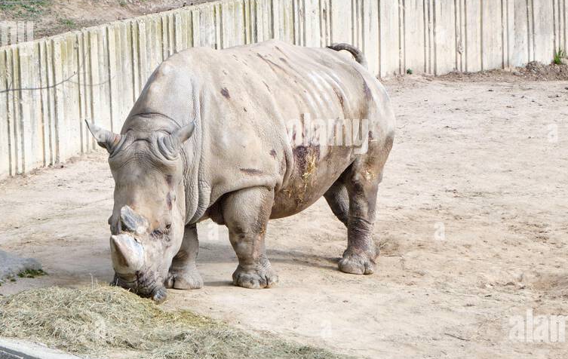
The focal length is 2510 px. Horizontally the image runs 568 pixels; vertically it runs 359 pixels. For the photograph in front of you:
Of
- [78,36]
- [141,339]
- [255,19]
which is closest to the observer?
[141,339]

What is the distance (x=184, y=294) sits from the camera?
61.0 feet

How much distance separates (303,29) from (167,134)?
57.2 feet

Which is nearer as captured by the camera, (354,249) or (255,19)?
(354,249)

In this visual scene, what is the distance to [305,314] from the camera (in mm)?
18129

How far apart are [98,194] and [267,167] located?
7.75m

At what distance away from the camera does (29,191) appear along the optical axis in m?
26.2

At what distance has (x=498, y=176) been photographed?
27807mm

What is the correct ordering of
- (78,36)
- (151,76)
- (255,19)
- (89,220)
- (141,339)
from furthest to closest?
(255,19) > (78,36) > (89,220) > (151,76) > (141,339)

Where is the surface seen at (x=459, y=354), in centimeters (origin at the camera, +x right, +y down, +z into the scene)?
(117, 117, 1680)

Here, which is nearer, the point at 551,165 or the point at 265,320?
the point at 265,320

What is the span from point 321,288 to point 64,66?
8775 millimetres

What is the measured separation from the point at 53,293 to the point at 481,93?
65.7 ft

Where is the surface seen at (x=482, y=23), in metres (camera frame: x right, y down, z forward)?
(3.09, -2.43, 39.04)

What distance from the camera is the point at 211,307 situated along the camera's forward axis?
18016 mm

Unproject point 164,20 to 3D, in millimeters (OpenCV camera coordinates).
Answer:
(-1441, -1908, 30178)

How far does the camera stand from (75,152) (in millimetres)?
28873

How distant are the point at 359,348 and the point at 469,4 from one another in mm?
22217

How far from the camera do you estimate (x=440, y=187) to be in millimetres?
26991

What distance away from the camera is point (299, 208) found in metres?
20.0

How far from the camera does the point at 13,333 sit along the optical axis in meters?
15.2

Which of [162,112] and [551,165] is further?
[551,165]

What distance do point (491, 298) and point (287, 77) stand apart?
2.36m
